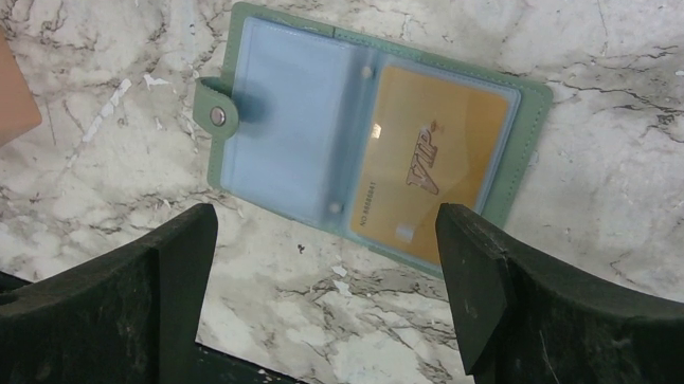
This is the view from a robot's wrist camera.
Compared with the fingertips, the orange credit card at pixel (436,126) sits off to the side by 5cm right.
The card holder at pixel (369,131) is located 8cm from the end effector's fingertips.
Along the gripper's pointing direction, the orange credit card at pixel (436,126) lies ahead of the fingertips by 6cm.
